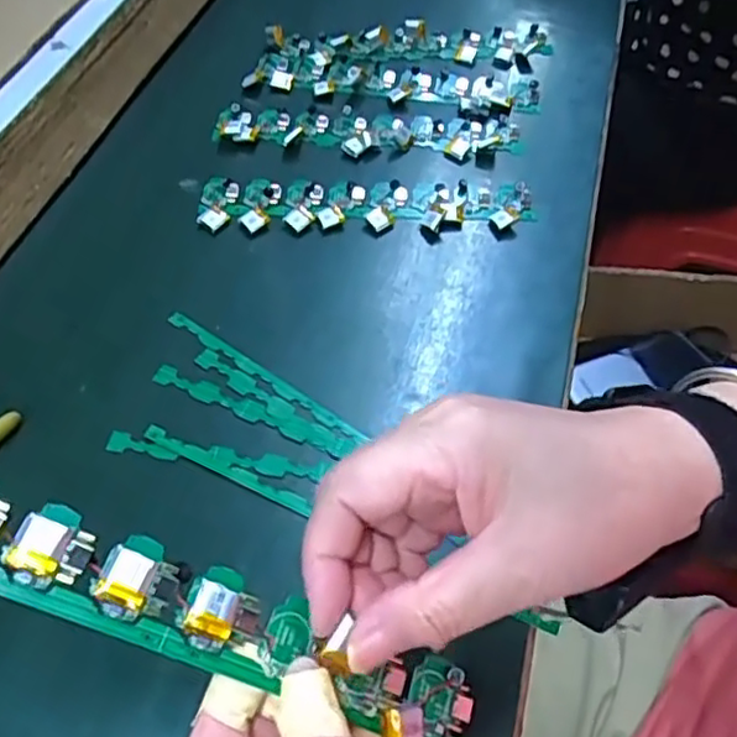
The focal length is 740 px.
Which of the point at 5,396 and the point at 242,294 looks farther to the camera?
the point at 242,294

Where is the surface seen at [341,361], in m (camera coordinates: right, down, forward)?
(-0.015, -0.004, 0.419)

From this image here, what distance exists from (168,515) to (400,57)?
1.383 ft

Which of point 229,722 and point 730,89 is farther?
point 730,89

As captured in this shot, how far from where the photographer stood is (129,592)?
0.754ft

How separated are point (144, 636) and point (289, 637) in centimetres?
4.7

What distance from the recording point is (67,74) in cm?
47.2

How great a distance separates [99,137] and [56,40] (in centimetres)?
6.7

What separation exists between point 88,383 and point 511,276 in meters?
0.257

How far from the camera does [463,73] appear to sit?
1.887ft

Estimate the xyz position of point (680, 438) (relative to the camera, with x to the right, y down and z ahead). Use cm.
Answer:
(10.5, 2.3, 24.7)

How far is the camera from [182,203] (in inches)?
19.45

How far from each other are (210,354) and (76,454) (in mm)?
89

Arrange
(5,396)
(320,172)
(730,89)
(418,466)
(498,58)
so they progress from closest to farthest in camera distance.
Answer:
(418,466), (5,396), (320,172), (498,58), (730,89)

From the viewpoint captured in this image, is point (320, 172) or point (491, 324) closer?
point (491, 324)

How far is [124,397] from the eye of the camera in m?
0.404

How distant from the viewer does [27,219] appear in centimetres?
46.8

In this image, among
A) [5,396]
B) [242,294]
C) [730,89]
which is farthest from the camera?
[730,89]

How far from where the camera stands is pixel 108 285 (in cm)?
46.2

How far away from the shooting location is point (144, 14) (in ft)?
1.740

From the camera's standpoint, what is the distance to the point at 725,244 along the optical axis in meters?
0.897

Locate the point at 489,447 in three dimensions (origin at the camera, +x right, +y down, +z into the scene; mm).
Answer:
(37, 24, 227)

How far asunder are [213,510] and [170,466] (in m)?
0.034
